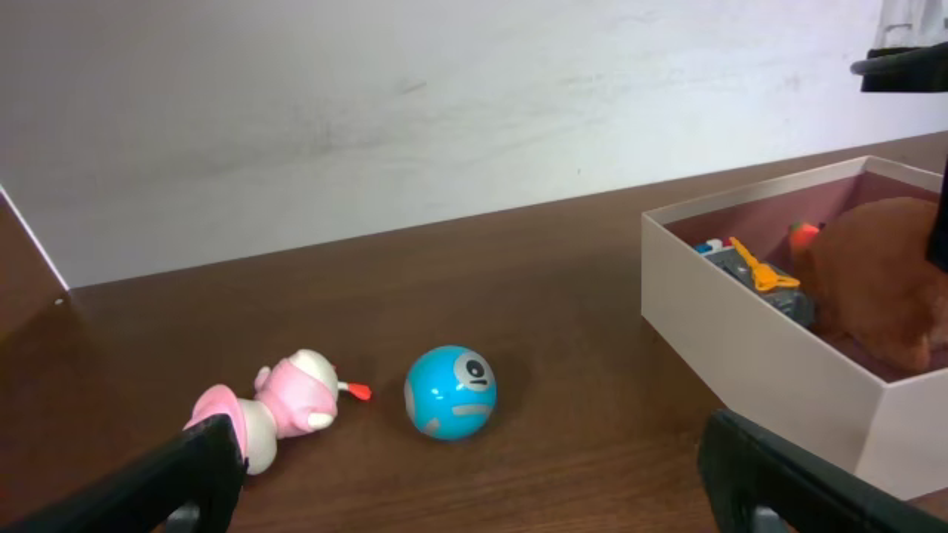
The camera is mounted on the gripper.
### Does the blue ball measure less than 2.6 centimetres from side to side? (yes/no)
no

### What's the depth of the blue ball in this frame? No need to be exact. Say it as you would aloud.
twenty-nine centimetres

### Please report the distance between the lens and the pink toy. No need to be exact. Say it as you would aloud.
thirty-two centimetres

